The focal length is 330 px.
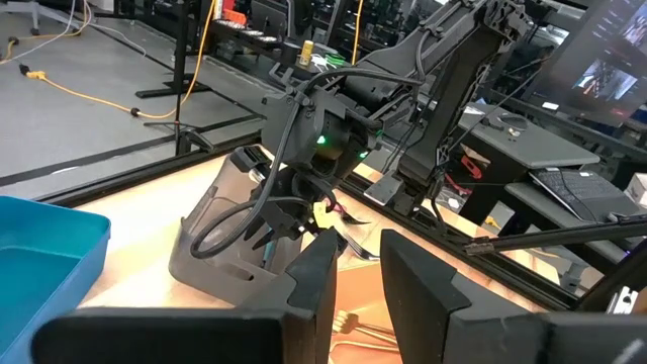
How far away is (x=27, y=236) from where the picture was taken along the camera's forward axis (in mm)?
366

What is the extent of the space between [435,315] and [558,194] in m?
0.990

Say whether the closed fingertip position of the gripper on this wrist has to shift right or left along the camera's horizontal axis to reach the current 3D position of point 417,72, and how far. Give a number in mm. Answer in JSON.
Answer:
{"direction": "right", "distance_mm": 89}

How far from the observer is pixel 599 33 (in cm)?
72.5

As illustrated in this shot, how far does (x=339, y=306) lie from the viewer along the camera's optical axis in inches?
16.93

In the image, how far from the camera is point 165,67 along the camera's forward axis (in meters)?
3.384

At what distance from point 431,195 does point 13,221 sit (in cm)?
60.7

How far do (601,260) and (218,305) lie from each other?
823 millimetres

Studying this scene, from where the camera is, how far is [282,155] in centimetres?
29.9

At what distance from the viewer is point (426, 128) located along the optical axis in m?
0.579

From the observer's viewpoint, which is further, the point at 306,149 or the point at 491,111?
the point at 491,111

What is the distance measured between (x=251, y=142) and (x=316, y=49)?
169.9 cm

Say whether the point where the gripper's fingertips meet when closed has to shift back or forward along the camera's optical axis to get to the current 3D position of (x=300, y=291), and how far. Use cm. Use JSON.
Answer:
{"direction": "back", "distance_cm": 4.5}

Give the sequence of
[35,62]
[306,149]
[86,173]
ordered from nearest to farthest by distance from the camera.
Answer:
[306,149], [86,173], [35,62]

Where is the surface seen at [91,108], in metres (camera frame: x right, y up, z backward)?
(-1.672, 0.544, -2.302)

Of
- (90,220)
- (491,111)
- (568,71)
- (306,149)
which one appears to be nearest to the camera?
(306,149)

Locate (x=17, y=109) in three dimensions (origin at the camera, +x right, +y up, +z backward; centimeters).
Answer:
(-193.4, 47.3, -202.7)

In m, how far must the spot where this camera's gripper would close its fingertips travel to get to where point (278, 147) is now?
0.206

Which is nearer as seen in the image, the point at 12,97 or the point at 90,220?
the point at 90,220

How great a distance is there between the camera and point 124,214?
1.511ft

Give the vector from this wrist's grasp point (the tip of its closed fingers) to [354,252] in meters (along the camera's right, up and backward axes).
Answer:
(0.036, -0.093, -0.437)

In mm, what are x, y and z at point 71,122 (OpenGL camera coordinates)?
(-1651, 403, -2091)

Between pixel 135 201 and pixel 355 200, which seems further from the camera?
pixel 355 200

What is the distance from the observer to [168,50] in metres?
3.847

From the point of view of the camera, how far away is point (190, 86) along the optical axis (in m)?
2.757

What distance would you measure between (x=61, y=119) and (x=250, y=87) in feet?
6.182

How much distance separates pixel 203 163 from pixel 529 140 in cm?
97.9
